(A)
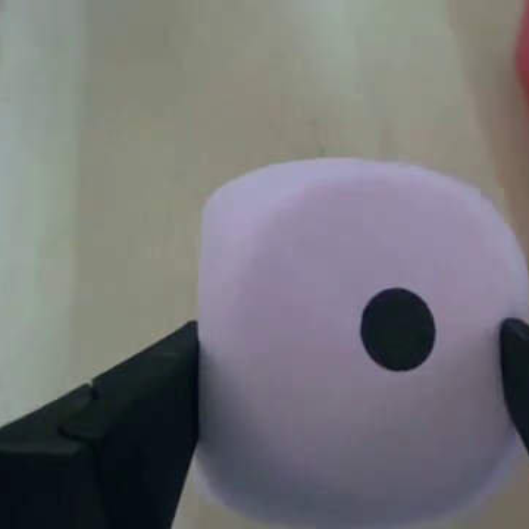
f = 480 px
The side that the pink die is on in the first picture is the right.
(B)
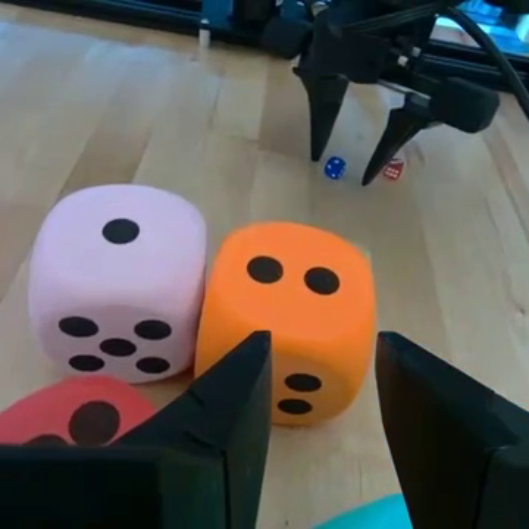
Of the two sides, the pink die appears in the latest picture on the left.
